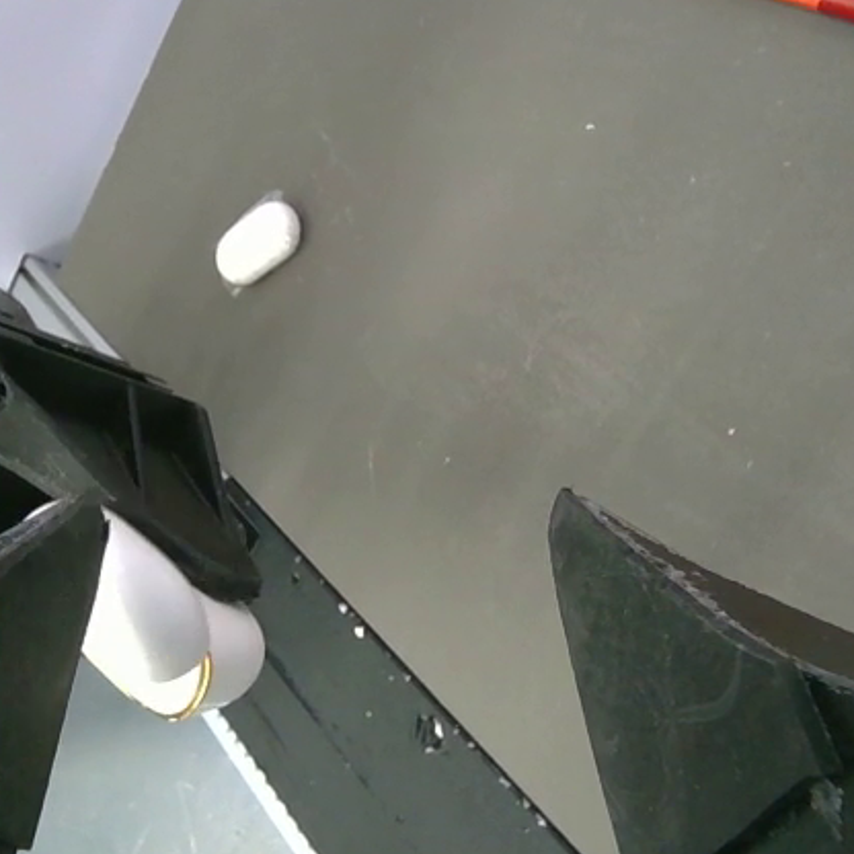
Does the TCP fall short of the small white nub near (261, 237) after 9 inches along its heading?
Yep
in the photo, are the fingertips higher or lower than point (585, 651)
Higher
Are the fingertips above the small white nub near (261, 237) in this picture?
Nope
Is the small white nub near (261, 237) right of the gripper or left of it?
Left
